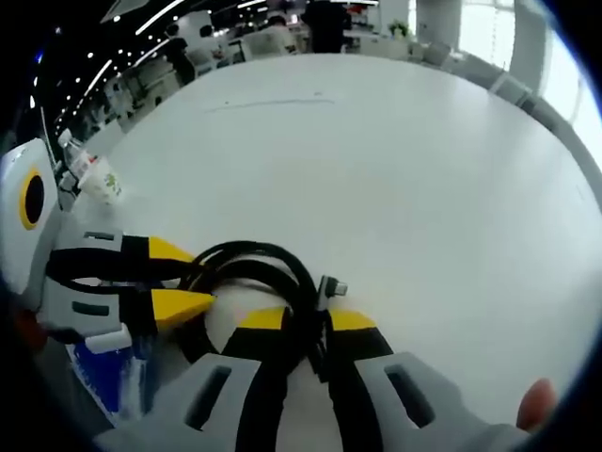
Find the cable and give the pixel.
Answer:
[254,272]

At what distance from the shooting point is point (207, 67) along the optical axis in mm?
1863

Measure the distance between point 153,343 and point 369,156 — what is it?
0.279 metres

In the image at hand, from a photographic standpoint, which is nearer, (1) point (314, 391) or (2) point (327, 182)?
(1) point (314, 391)

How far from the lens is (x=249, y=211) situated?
17.5 centimetres

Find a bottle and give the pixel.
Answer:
(78,155)

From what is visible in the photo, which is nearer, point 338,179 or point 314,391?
point 314,391

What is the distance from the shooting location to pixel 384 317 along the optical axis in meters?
0.114

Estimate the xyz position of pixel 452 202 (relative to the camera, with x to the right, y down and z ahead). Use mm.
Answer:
(145, -19, 156)

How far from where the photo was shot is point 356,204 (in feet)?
0.545

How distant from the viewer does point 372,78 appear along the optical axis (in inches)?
14.45

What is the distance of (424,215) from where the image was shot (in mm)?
153

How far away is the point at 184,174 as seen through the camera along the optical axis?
22.4 centimetres

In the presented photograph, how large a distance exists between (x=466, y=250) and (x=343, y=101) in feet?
0.941

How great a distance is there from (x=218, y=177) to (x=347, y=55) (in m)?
0.785

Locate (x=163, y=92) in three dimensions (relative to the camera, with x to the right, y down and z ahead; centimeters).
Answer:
(-315.1, -288.7, 287.3)

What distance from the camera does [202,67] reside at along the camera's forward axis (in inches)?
72.58

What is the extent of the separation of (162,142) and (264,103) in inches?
8.83
